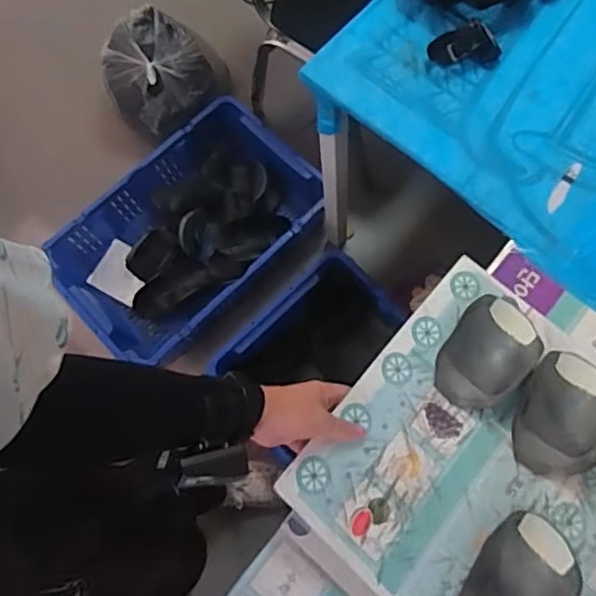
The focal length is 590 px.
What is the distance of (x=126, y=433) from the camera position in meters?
0.581

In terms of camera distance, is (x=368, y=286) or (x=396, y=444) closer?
(x=396, y=444)

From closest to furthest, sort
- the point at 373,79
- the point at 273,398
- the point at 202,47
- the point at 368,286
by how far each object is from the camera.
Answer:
the point at 273,398, the point at 373,79, the point at 368,286, the point at 202,47

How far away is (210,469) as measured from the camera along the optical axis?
1.997 ft

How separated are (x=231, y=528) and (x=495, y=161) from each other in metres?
1.075

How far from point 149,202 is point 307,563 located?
1229 mm

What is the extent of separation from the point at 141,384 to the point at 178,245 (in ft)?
3.842

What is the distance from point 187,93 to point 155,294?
0.557 m

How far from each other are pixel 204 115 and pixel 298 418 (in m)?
1.175

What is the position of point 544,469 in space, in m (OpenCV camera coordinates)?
(0.298, 0.204, 0.737)

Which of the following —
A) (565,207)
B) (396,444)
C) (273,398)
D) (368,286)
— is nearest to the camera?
(273,398)

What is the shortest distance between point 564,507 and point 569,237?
13.70 inches

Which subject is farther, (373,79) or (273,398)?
(373,79)

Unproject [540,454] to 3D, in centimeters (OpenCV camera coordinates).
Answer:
(29.6, 18.7, 73.9)

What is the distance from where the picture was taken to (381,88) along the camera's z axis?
35.93 inches

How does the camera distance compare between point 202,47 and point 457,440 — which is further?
point 202,47

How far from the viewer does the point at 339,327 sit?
1.460 meters

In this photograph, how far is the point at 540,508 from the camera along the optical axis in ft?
2.412

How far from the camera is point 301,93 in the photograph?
1.758 metres

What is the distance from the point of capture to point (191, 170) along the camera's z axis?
178.5cm

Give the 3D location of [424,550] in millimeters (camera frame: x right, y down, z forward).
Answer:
(146, 288, 720)

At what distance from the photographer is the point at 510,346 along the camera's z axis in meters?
0.762

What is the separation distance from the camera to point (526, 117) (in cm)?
87.5
